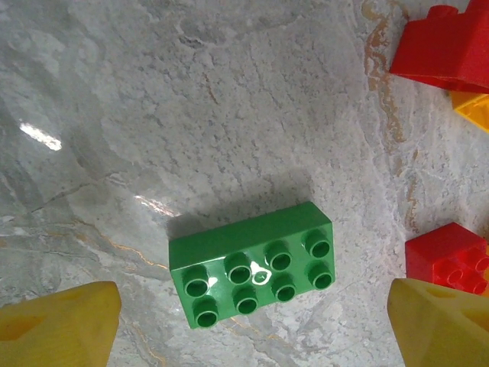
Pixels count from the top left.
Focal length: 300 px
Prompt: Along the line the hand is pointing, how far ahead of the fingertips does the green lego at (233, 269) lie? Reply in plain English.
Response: Roughly 0.015m ahead of the tips.

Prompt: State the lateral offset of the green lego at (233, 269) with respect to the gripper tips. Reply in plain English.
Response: 0.007m left.

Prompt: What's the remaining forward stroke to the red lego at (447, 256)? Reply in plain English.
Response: About 0.047m, forward only.

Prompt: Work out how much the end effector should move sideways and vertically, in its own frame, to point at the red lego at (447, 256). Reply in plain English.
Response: Go 0.095m right and 0.022m down.

